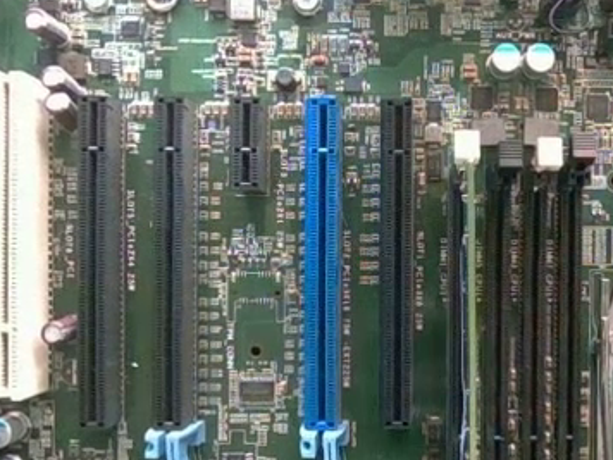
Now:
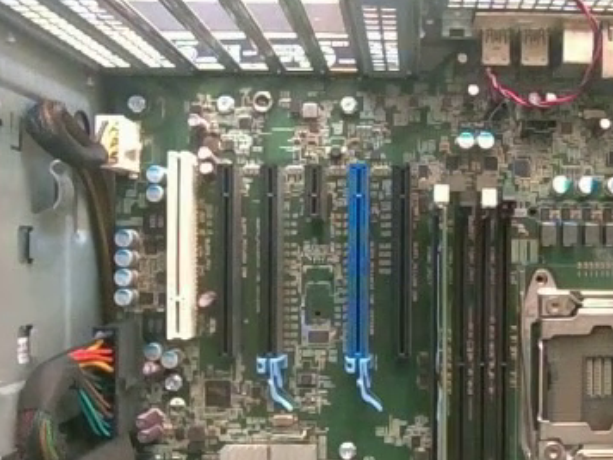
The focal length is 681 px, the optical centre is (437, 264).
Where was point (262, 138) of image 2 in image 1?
[162, 56]
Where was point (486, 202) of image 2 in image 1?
[544, 160]
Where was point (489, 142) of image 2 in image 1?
[546, 61]
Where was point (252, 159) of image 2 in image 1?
[144, 91]
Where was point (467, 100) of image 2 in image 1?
out of view
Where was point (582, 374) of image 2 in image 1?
out of view
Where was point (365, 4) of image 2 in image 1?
out of view
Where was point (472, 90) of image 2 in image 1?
out of view
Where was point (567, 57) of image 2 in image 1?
out of view
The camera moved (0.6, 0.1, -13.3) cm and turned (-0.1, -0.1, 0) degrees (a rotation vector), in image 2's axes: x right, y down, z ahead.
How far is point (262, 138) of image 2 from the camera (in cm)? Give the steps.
Match in image 1: (162, 56)
Lens distortion: small
Without the rotation = (162, 56) rotated by (0.1, 0.1, 0) degrees = (163, 55)
Parallax in x = 163 - 262 = -99 px
Pixels from centre = 163 - 437 = -274 px
Depth = (focal length * move right - pixels from centre * move ahead) / parallax = (681 * 0.6 - (-274) * (-13.3)) / (-99) = (408.6 - 3644.2) / (-99) = -3235.6 / (-99) = 32.7 cm
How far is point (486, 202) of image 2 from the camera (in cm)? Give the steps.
Match in image 1: (544, 160)
Lens distortion: small
Without the rotation = (544, 160) rotated by (0.1, 0.1, 0) degrees = (545, 159)
Parallax in x = 545 - 486 = 59 px
Pixels from centre = 545 - 437 = 108 px
Depth = (focal length * move right - pixels from centre * move ahead) / parallax = (681 * 0.6 - 108 * (-13.3)) / 59 = (408.6 - (-1436.4)) / 59 = 1845 / 59 = 31.3 cm
